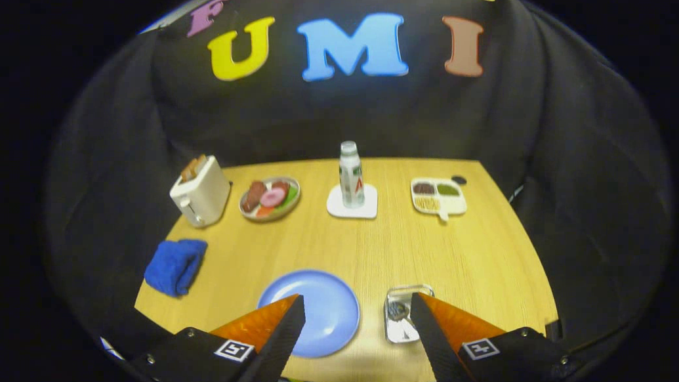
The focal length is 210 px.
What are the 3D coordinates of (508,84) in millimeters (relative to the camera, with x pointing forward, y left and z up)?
(471, -550, 451)

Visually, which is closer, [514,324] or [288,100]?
[514,324]

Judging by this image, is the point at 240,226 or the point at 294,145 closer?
the point at 240,226

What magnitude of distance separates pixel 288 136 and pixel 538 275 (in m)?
0.96

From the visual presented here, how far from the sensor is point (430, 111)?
63.8cm

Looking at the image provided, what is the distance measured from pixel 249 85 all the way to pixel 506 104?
3.047ft

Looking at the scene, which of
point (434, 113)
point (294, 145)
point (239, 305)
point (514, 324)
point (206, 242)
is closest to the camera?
point (514, 324)

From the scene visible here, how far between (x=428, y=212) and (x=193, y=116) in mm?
1091

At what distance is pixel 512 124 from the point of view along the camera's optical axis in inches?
22.31

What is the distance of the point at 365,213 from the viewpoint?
0.56 meters

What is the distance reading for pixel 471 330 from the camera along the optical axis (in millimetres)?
69

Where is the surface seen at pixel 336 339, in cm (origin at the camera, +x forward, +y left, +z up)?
(29.0, 1.3, -29.2)

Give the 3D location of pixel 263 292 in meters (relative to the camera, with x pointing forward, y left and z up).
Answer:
(0.367, 0.159, -0.225)

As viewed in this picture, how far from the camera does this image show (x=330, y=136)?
0.79 meters

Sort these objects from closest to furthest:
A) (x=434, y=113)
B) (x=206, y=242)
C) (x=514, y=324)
1. (x=514, y=324)
2. (x=206, y=242)
3. (x=434, y=113)

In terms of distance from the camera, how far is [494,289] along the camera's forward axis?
0.32 m

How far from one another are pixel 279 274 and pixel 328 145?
56.5 centimetres

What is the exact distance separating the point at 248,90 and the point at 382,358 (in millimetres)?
987

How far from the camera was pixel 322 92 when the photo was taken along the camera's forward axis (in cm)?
66.8

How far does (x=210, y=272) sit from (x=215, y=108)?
745mm

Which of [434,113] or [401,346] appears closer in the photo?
[401,346]

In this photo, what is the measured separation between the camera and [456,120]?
2.079 ft

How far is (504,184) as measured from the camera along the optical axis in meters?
0.74
